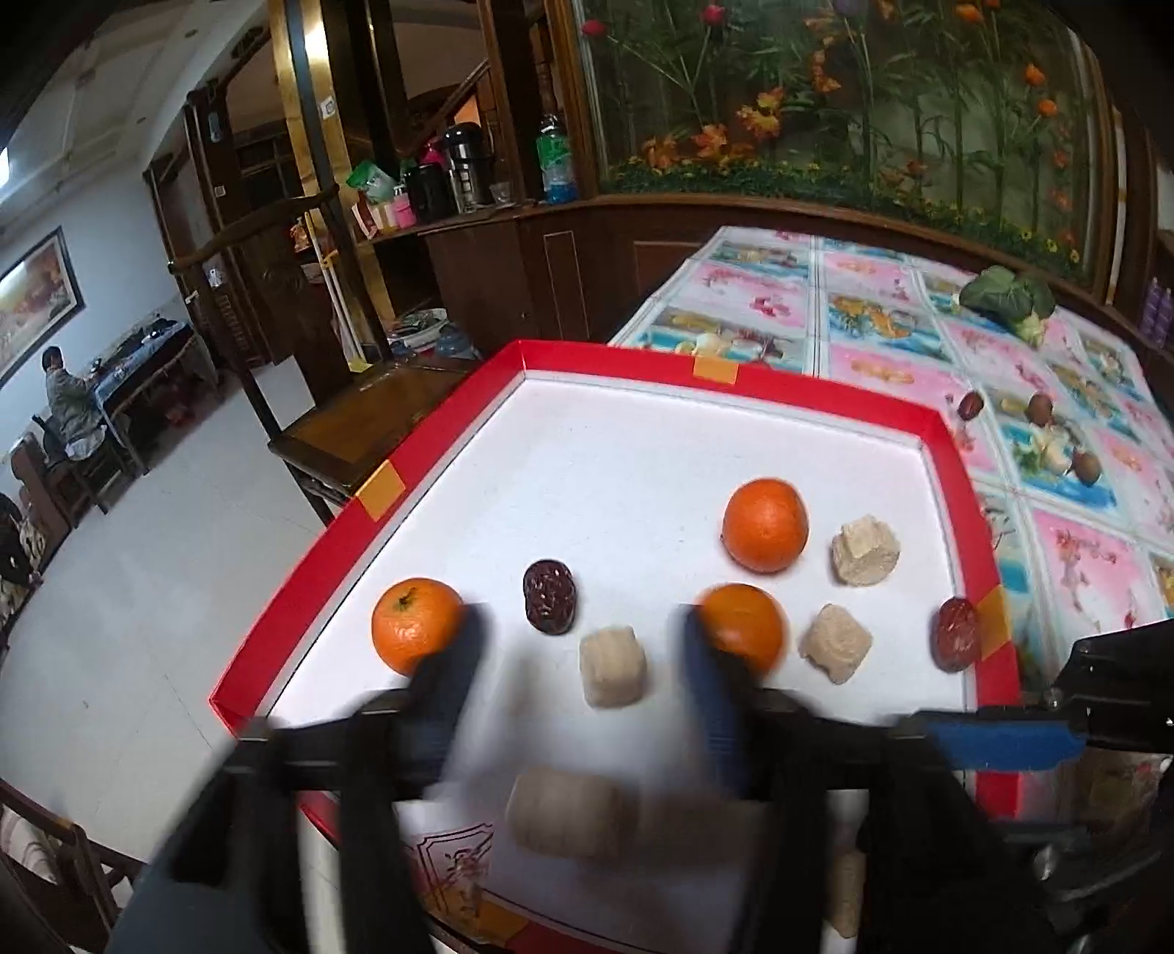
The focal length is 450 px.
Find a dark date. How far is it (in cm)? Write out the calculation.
Pixel: (549, 606)
Edge pixels: (550, 559), (550, 635)
Apparent size = 635 - 559 = 76 px
Actual size ~ 2.7 cm
Depth = focal length * actual size / apparent size = 450 * 2.7 / 76 = 16.0 cm
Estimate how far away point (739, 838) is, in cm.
9.6
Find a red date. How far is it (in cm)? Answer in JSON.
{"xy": [957, 634], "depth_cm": 11.3}
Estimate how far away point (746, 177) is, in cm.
104.3
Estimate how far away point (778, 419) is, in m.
0.23
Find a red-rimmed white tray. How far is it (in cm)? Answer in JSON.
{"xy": [624, 359], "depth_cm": 25.6}
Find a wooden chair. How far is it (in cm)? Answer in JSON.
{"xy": [367, 426], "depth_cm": 83.4}
